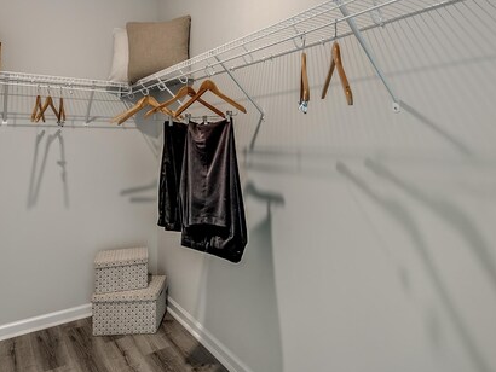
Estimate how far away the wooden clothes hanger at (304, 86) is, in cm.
117.4
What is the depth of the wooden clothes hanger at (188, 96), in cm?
173.4
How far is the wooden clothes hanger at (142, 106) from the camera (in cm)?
200.0
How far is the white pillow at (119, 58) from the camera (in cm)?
254.1
